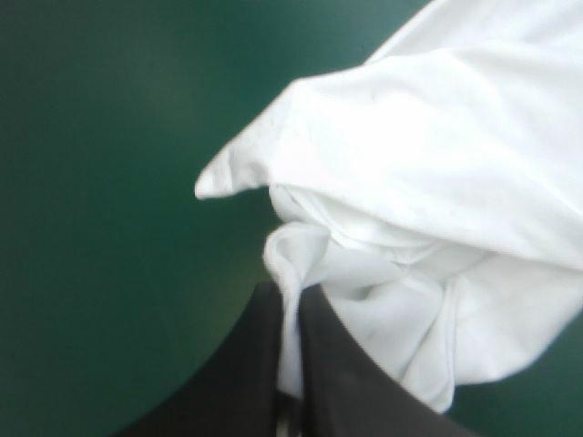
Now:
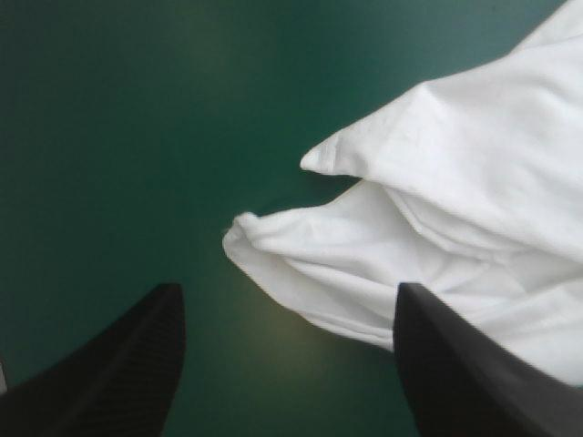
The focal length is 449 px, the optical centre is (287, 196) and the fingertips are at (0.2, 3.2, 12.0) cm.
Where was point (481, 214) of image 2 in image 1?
[381, 206]
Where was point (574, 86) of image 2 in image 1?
[427, 89]
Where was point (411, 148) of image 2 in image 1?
[304, 144]
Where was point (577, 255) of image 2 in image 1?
[467, 236]
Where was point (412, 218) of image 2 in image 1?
[325, 221]
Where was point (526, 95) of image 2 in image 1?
[393, 95]
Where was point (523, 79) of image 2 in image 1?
[389, 84]
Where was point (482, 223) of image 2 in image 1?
[384, 215]
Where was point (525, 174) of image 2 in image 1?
[407, 166]
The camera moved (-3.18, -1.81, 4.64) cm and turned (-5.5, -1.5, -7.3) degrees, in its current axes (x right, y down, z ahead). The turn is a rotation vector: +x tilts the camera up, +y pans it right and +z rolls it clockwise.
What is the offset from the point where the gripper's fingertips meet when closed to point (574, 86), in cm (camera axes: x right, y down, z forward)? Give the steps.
In image 1: (427, 89)
Lens distortion: small
Without the rotation = (427, 89) rotated by (5.5, 1.5, 7.3) degrees = (460, 62)
Parallax in x = 460 - 574 = -114 px
Pixels from centre = 460 - 287 = 173 px
Depth = (focal length · move right - pixels from centre · move ahead) / parallax = (449 · (-3.18) - 173 · 4.64) / (-114) = (-1427.82 - 802.72) / (-114) = -2230.54 / (-114) = 19.6 cm
Right of the camera ≈ 12.3 cm
Down from the camera ≈ -4.8 cm
From the fingertips = (right, down, depth) - fingertips = (12.3, -4.8, 19.6) - (0.2, 3.2, 12.0) = (12.1, -8.0, 7.6) cm
Is that point where the fingertips would close? no
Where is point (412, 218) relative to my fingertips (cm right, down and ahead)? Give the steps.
In image 1: (325, 221)
Lens distortion: small
Without the rotation = (325, 221) rotated by (5.5, 1.5, 7.3) degrees = (336, 183)
Parallax in x = 336 - 412 = -76 px
Pixels from centre = 336 - 287 = 49 px
Depth = (focal length · move right - pixels from centre · move ahead) / parallax = (449 · (-3.18) - 49 · 4.64) / (-76) = (-1427.82 - 227.36) / (-76) = -1655.18 / (-76) = 21.8 cm
Right of the camera = (x - centre x) · depth / focal length = (412 - 287) · 21.8 / 449 = 6.1 cm
Down from the camera = (y - centre y) · depth / focal length = (218 - 196) · 21.8 / 449 = 1.1 cm
From the fingertips = (right, down, depth) - fingertips = (6.1, 1.1, 21.8) - (0.2, 3.2, 12.0) = (5.9, -2.1, 9.8) cm
Is that point where the fingertips would close? no
